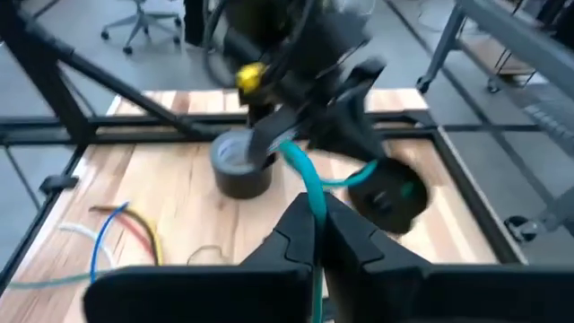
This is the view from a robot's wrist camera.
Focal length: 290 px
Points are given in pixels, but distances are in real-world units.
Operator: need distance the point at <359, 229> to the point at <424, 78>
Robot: 233.3 cm
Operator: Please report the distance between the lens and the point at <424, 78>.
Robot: 209.8 cm
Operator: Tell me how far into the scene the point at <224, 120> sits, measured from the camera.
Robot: 63.0 cm
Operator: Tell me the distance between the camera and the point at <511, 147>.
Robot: 178.7 cm
